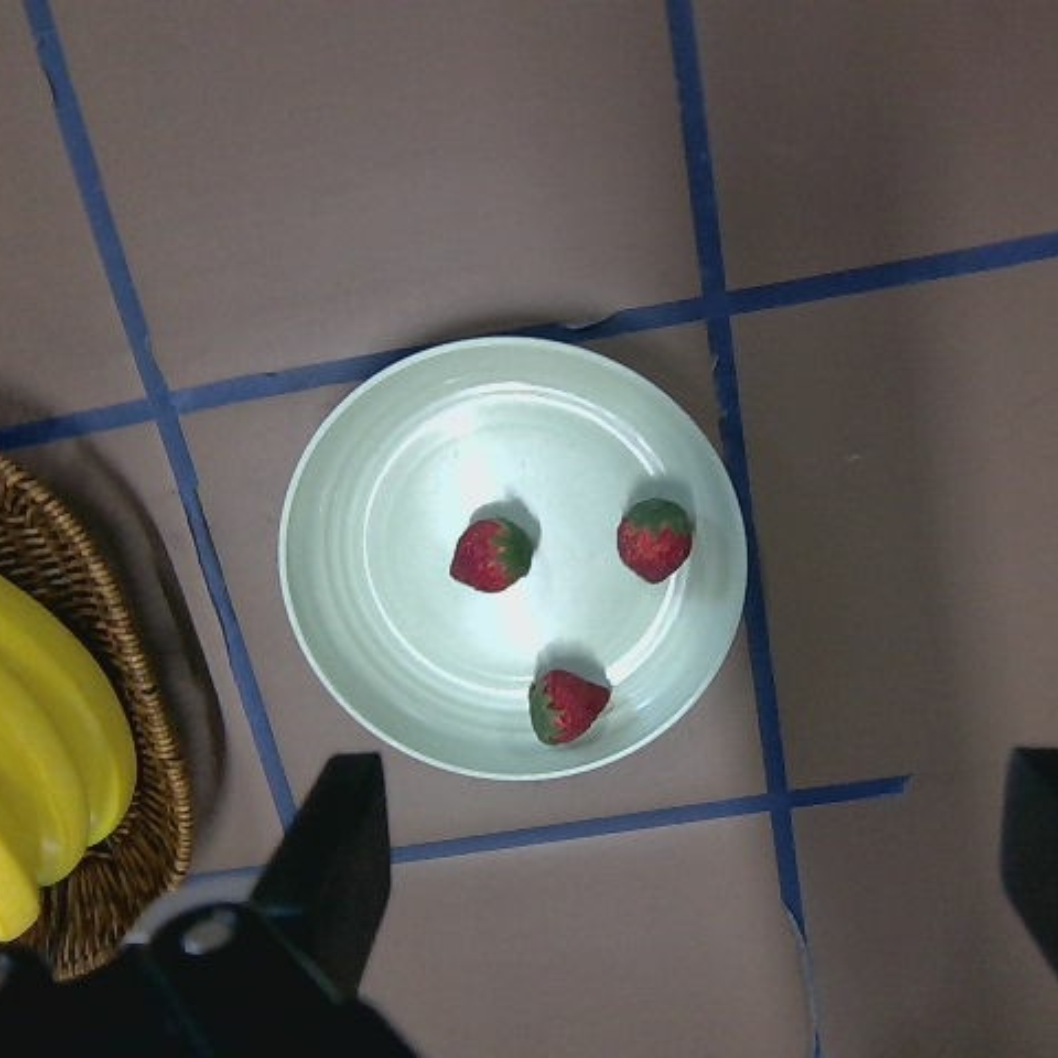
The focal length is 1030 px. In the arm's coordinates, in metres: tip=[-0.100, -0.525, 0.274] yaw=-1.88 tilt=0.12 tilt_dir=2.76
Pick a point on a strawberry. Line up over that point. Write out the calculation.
Strawberry: at (653, 530)
Where the gripper would land: (667, 409)
Gap right in the picture: about -0.007 m
Gap up in the picture: about -0.048 m
Picture right, in the arm's axes = (cos(yaw), sin(yaw)) = (cos(-1.88), sin(-1.88)) = (-0.304, -0.953)
Picture up, in the arm's axes = (-sin(yaw), cos(yaw)) = (0.953, -0.304)
Move = gap right * picture right + gap up * picture up = -0.007 * (-0.304, -0.953) + (-0.048) * (0.953, -0.304) = (-0.044, 0.021) m
Target = tip + move = (-0.100, -0.525) + (-0.044, 0.021) = (-0.144, -0.504) m
Distance to move = sqrt((-0.044)^2 + 0.021^2) = 0.049 m
Already lined up (within 0.02 m)? 0.049 >= 0.02, so no
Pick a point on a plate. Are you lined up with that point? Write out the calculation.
Plate: at (536, 430)
Where the gripper would land: (667, 409)
Gap right in the picture: about -0.054 m
Gap up in the picture: about -0.011 m
Picture right, in the arm's axes = (cos(yaw), sin(yaw)) = (cos(-1.88), sin(-1.88)) = (-0.304, -0.953)
Picture up, in the arm's axes = (-sin(yaw), cos(yaw)) = (0.953, -0.304)
Move = gap right * picture right + gap up * picture up = -0.054 * (-0.304, -0.953) + (-0.011) * (0.953, -0.304) = (0.006, 0.055) m
Target = tip + move = (-0.100, -0.525) + (0.006, 0.055) = (-0.094, -0.470) m
Distance to move = sqrt(0.006^2 + 0.055^2) = 0.055 m
Lined up (within 0.02 m)? 0.055 >= 0.02, so no
